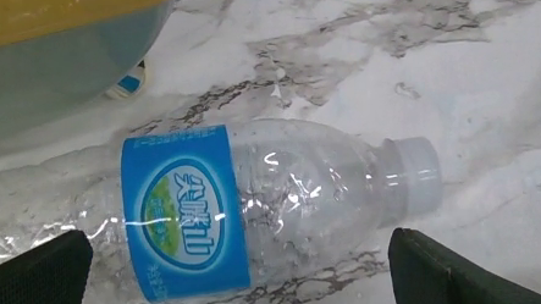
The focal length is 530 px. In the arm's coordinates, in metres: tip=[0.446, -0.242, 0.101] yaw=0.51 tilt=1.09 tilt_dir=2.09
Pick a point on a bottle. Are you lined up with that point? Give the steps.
Bottle: pixel (235, 205)
Where the gripper would land if lowered straight down: (241, 250)
Offset right in the picture ≈ -0.002 m
Offset up in the picture ≈ 0.015 m
Picture right, in the arm's axes = (cos(yaw), sin(yaw)) = (cos(0.51), sin(0.51)) = (0.873, 0.488)
Picture up, in the arm's axes = (-sin(yaw), cos(yaw)) = (-0.488, 0.873)
Move = offset right · picture right + offset up · picture up = -0.002 · (0.873, 0.488) + 0.015 · (-0.488, 0.873) = (-0.009, 0.012) m
Target = tip + move = (0.446, -0.242) + (-0.009, 0.012) = (0.437, -0.230) m
Distance to move = √((-0.009)² + 0.012²) = 0.015 m
Lined up (within 0.02 m)? 0.015 < 0.02, so yes
